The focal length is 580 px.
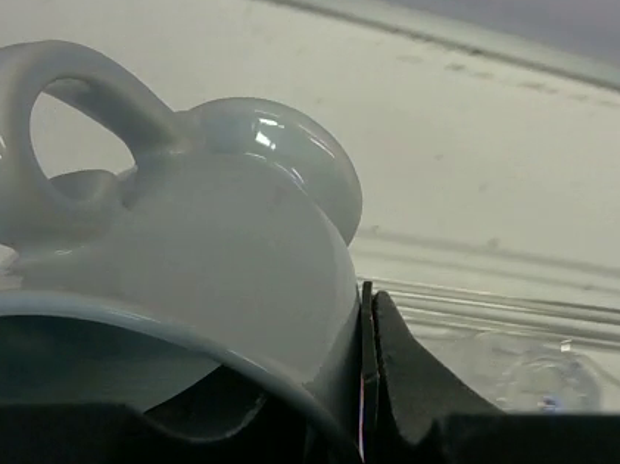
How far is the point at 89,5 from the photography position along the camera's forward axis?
1.467 ft

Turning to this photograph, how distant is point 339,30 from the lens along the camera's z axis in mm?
470

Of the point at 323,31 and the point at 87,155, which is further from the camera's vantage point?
the point at 323,31

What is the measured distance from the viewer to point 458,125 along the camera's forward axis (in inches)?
18.32

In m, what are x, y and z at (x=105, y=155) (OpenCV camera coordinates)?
(-0.145, -0.055, 0.427)

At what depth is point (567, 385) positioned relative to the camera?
0.317 meters

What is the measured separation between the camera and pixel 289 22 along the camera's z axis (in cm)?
46.5

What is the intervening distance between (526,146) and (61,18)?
37.8 centimetres

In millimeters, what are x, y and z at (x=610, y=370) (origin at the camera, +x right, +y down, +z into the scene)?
(243, 112, 440)

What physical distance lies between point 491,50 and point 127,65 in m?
0.300

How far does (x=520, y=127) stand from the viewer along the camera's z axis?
18.61 inches

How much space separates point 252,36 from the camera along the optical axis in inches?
18.07

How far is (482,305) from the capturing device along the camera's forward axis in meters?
0.439

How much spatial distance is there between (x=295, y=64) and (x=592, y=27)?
26.2 cm

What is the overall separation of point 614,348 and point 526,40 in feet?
0.914

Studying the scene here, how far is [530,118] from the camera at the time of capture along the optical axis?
18.73 inches

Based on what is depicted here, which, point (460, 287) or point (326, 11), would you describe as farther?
point (326, 11)

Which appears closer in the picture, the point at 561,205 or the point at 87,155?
the point at 87,155

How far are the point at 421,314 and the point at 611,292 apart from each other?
166mm

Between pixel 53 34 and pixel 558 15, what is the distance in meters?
0.402

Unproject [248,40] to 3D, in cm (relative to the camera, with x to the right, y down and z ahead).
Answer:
(-4.8, -15.0, 45.7)
